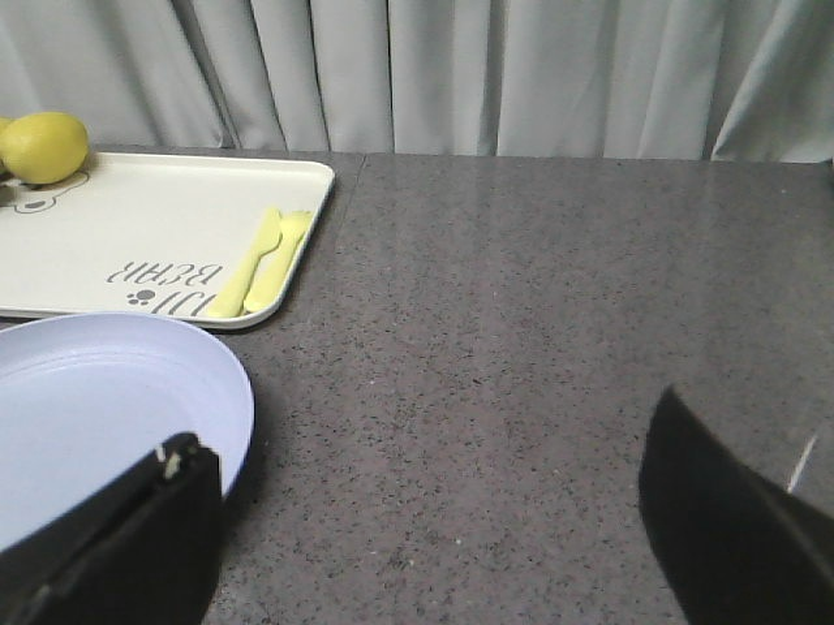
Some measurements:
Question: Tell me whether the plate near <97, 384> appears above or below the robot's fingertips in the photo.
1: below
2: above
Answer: 2

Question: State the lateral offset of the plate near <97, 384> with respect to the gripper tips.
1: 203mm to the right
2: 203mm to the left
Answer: 2

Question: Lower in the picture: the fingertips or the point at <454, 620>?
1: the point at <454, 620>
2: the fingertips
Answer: 1

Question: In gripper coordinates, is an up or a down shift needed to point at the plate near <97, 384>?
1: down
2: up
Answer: 1

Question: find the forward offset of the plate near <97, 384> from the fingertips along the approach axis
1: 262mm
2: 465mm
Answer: 1

